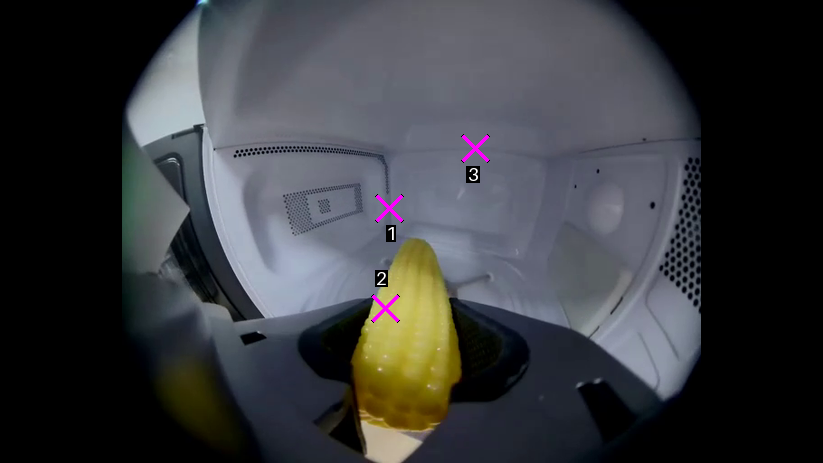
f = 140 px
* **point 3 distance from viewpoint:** 16.9 centimeters
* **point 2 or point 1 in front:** Point 2
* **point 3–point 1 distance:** 19.5 centimeters
